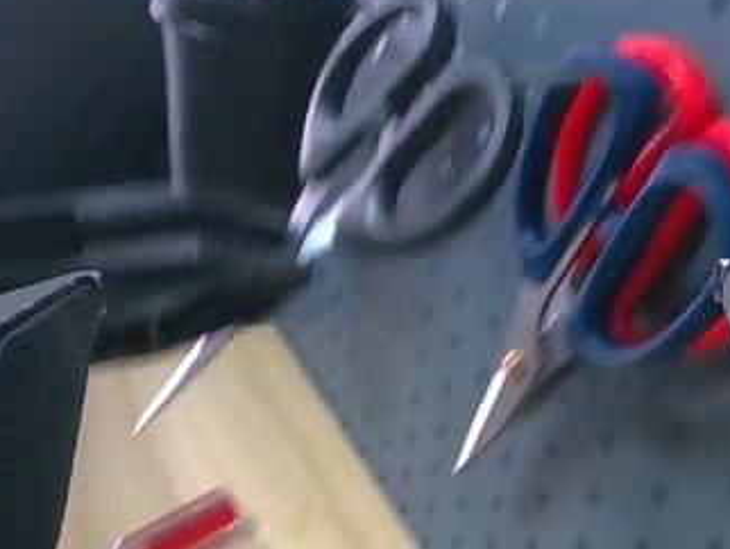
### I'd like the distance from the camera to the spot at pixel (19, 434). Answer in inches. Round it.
3 in

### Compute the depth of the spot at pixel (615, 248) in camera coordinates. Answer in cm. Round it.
24 cm

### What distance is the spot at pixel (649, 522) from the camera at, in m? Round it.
0.29 m

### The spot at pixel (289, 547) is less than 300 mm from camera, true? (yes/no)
No

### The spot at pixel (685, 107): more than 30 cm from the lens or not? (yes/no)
No

